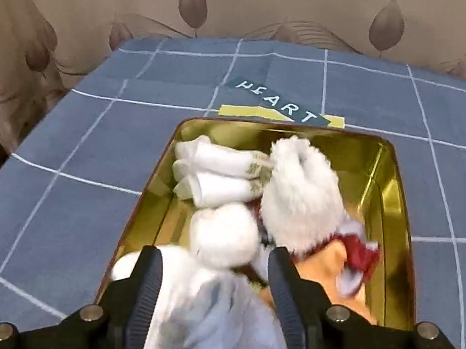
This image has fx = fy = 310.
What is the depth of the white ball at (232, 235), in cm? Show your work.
Actual span ≈ 4.1 cm
Opposite edges: (188, 245), (258, 230)
Span in the image = sqrt((258 - 188)^2 + (245 - 230)^2) = 72 px
Distance from the camera = focal length * actual span / span in the image = 310 * 4.1 / 72 = 17.7 cm
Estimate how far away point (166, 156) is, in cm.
22.6
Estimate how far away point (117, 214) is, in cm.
25.5
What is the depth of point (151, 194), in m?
0.212
